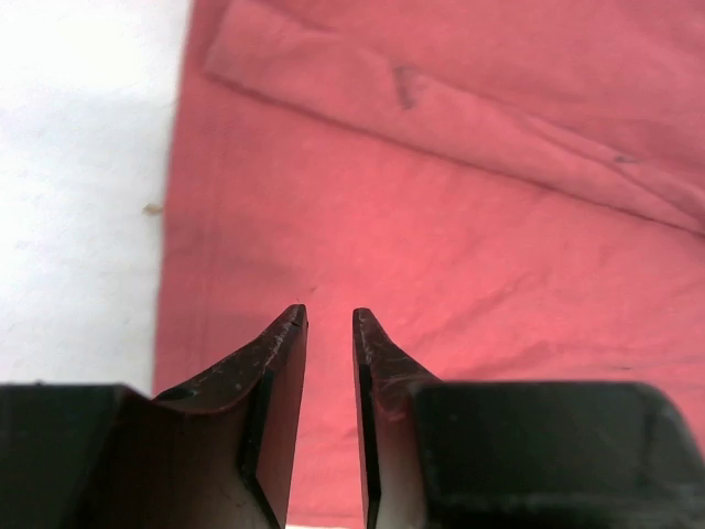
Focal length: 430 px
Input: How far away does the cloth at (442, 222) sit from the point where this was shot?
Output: 21.0 cm, roughly.
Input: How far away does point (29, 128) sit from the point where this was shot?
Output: 17.5 cm, roughly.
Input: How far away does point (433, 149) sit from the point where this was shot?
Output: 19.2 cm, roughly.
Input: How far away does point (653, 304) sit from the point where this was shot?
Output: 24.0 cm, roughly.
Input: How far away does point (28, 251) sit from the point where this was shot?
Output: 18.8 cm, roughly.
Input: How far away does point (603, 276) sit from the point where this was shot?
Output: 23.0 cm, roughly.
